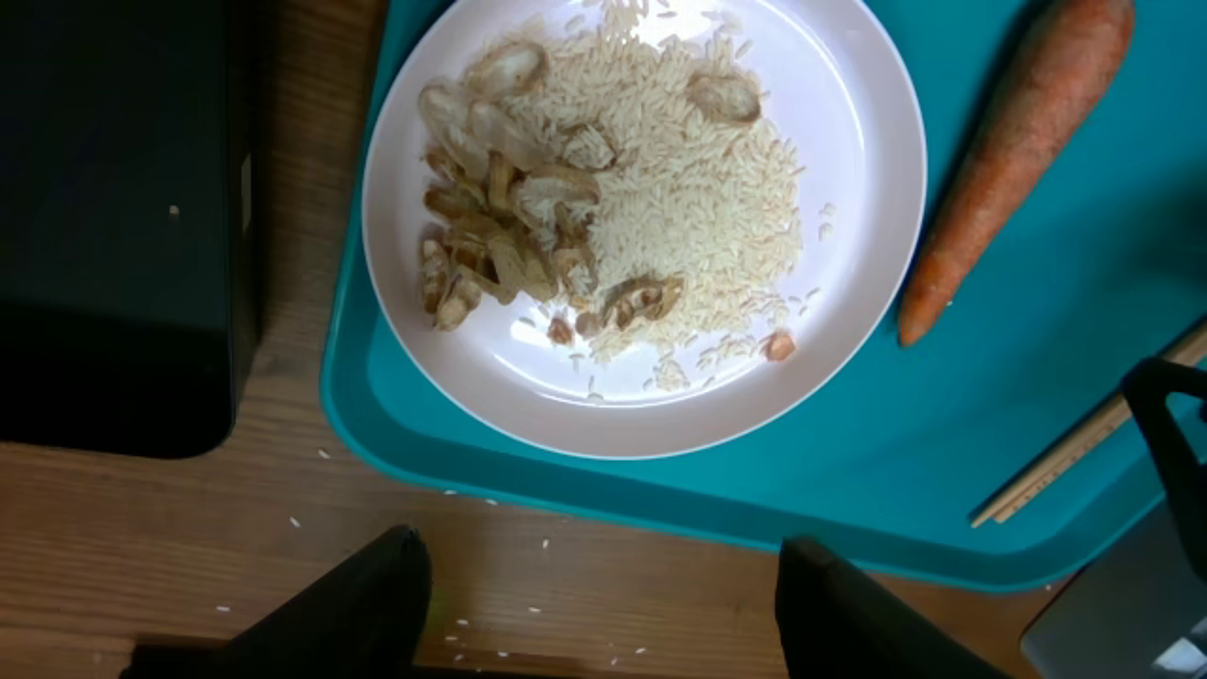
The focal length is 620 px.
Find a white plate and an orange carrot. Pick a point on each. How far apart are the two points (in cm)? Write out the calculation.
White plate: pixel (823, 57), depth ~ 19.2 cm
Orange carrot: pixel (1066, 63), depth ~ 18.2 cm
Offset in the image plane ~ 7.0 cm
Depth offset = 19.2 - 18.2 = 1.0 cm
Total distance = sqrt(offset in the image plane**2 + depth offset**2) = sqrt(7.0**2 + 1.0**2) = 7.1 cm
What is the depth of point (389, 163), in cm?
18.6
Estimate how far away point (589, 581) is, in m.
0.332
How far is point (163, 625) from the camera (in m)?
0.316
